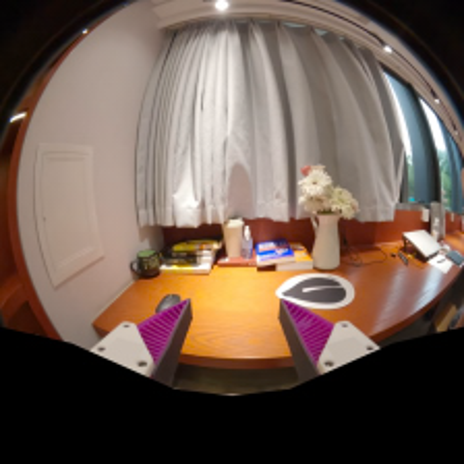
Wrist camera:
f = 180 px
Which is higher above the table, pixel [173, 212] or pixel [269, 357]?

It's pixel [173, 212].

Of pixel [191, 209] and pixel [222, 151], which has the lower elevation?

It's pixel [191, 209].

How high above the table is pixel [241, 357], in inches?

Its height is 0.0 inches.

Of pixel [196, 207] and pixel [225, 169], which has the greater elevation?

It's pixel [225, 169].

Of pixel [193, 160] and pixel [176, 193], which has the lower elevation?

Pixel [176, 193] is lower.

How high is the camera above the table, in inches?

It's 12.8 inches up.

